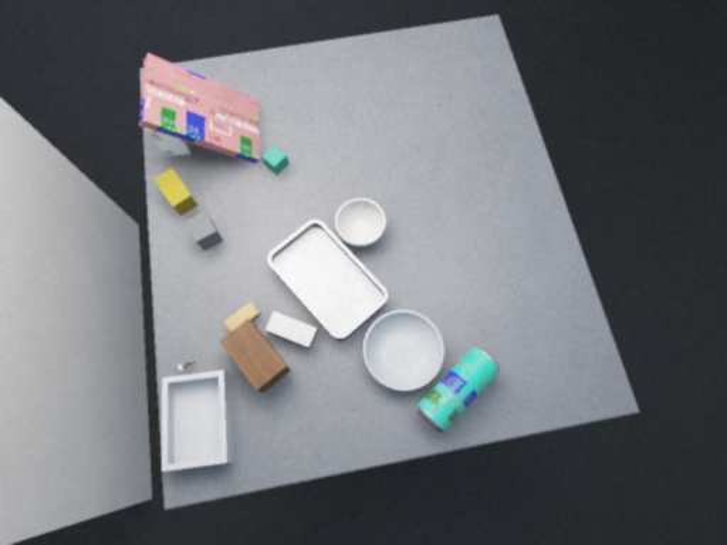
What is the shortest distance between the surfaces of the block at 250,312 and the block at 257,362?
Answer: approximately 0.008 metres
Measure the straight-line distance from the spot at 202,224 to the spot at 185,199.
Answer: approximately 0.061 metres
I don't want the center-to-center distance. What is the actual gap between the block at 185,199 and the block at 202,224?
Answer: approximately 0.039 metres
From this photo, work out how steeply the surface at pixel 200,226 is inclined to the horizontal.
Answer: approximately 1 deg
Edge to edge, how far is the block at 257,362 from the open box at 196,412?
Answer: approximately 0.022 metres
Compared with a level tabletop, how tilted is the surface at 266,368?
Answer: approximately 1 deg
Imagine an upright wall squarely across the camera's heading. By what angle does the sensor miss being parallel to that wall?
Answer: approximately 72 deg
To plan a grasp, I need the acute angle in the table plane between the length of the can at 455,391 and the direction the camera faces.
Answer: approximately 45 deg
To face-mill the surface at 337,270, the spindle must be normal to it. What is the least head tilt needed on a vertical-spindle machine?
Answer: approximately 0 deg
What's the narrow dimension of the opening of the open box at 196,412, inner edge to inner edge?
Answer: approximately 0.077 metres
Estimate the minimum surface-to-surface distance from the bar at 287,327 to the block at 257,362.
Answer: approximately 0.009 metres
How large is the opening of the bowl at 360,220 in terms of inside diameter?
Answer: approximately 0.079 metres
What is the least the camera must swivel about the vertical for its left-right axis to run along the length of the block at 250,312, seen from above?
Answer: approximately 40 deg
